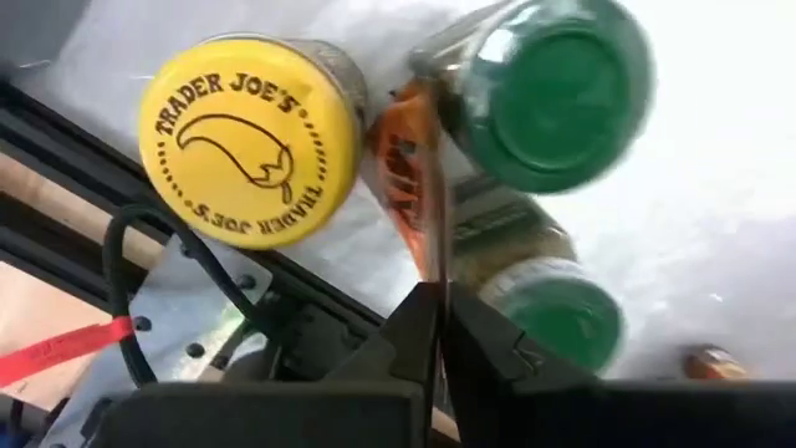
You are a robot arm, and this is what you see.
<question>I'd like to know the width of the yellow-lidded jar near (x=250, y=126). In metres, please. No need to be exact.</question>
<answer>about 0.05 m</answer>
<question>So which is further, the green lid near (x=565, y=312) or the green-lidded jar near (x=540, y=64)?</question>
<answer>the green lid</answer>
